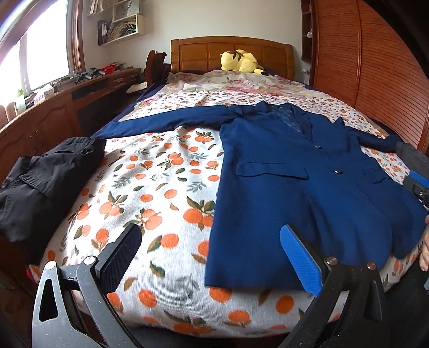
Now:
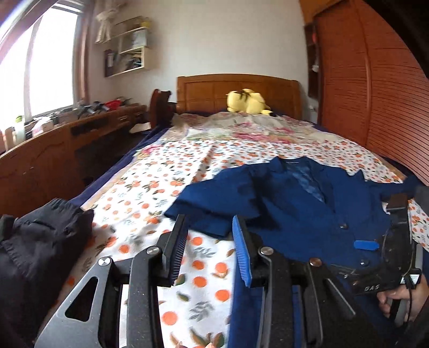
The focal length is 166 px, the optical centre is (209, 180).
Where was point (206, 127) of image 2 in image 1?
[200, 83]
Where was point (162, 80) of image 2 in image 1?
[156, 44]
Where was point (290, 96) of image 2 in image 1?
[283, 58]
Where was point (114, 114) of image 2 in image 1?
[111, 77]
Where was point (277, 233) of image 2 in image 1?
[258, 143]
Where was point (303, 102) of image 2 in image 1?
[297, 65]
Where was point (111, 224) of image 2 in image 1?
[120, 148]
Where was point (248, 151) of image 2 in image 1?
[238, 98]
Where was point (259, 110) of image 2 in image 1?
[252, 69]
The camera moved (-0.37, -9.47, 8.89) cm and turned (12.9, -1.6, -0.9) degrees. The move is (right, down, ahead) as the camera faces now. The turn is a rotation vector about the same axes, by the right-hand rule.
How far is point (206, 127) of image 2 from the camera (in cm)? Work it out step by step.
Match in image 1: (200, 83)
Lens distortion: too large to triangulate
Depth ≈ 123.9 cm
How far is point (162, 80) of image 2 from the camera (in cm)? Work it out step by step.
Match in image 1: (156, 44)
Lens distortion: too large to triangulate
Depth ≈ 164.5 cm
